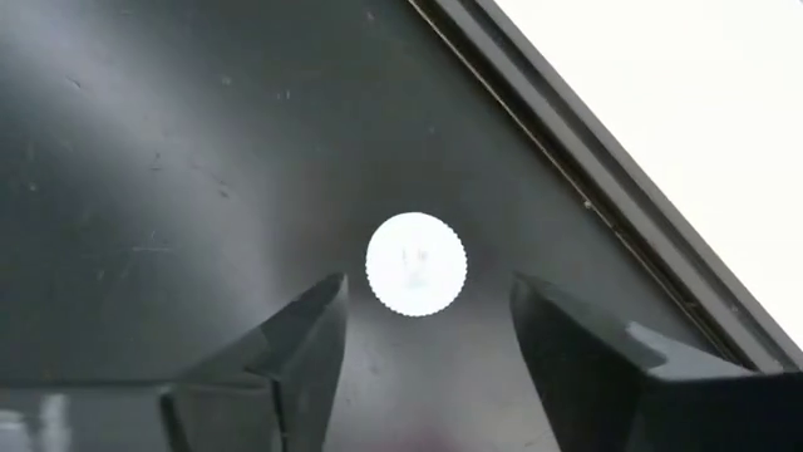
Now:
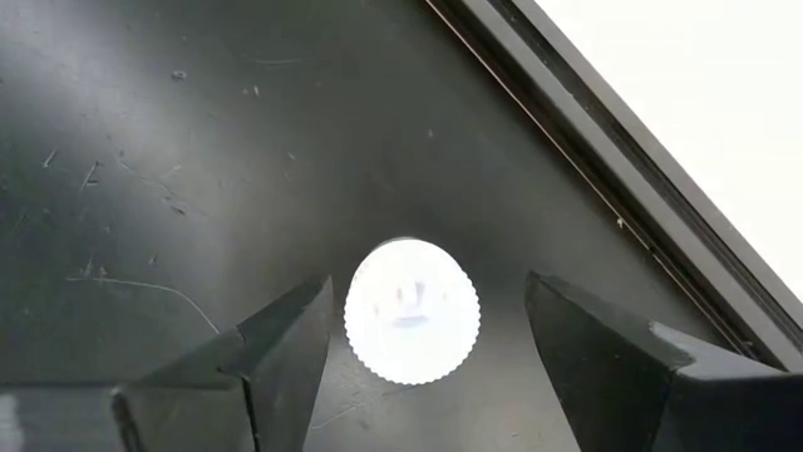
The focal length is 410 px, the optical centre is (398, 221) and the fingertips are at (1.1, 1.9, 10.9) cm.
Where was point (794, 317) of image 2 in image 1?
[732, 289]
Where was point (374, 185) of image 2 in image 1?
[385, 171]
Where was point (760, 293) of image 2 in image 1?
[705, 270]
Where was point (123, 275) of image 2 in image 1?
[179, 246]
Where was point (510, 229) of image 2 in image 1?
[497, 207]
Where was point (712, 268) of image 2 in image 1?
[663, 245]
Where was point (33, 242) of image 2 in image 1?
[105, 219]
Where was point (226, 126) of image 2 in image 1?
[262, 124]
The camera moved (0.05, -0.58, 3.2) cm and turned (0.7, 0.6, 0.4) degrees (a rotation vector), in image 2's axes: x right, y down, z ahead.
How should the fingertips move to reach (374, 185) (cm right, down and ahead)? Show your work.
Same point in image 1: (385, 171)
Lens distortion: small
Without the rotation = (385, 171) rotated by (-0.7, -0.6, -0.4) degrees = (380, 176)
Shift in y = 176 − 185 = -9 px, too small to triangulate
Depth ≈ 15.0 cm
Right of the camera = (x − centre x) × depth ÷ focal length = (374 − 398) × 15.0 ÷ 410 = -0.9 cm
Down from the camera = (y − centre y) × depth ÷ focal length = (185 − 221) × 15.0 ÷ 410 = -1.3 cm
From the fingertips = (right, down, depth) − fingertips = (-0.9, -1.3, 15.0) − (1.1, 1.9, 10.9) = (-2.0, -3.2, 4.1) cm
Would closing now pinch that exact spot? no
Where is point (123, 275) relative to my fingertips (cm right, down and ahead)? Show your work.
Same point in image 1: (179, 246)
Lens distortion: small
Without the rotation = (179, 246) rotated by (-0.7, -0.6, -0.4) degrees = (173, 253)
Shift in x = 173 − 123 = 50 px
Pixels from centre = 173 − 398 = -225 px
Depth = (focal length × move right − pixels from centre × move ahead) ÷ shift = (410 × 0.05 − (-225) × 3.2) ÷ 50 = (20.5 − (-720)) ÷ 50 = 740.5 ÷ 50 = 14.8 cm
Right of the camera ≈ -10.1 cm
Down from the camera ≈ 2.0 cm
From the fingertips = (right, down, depth) − fingertips = (-10.1, 2.0, 14.8) − (1.1, 1.9, 10.9) = (-11.2, 0.1, 3.9) cm
Would closing now pinch that exact spot? no
